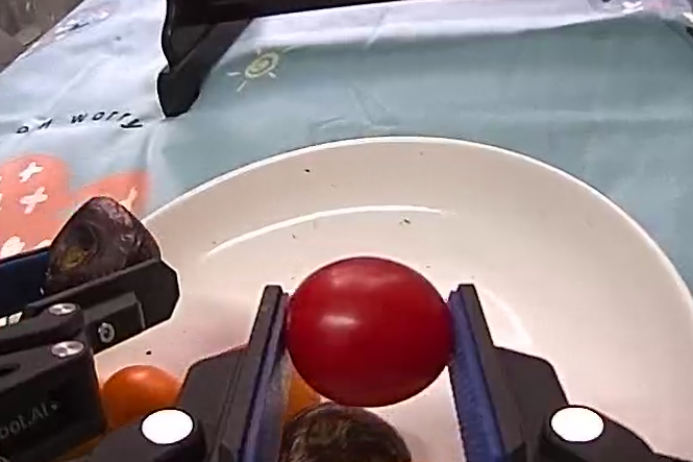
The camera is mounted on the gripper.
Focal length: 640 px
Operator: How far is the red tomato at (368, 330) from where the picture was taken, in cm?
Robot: 10 cm
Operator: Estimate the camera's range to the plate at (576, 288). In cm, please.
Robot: 22 cm
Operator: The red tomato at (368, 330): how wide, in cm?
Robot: 3 cm
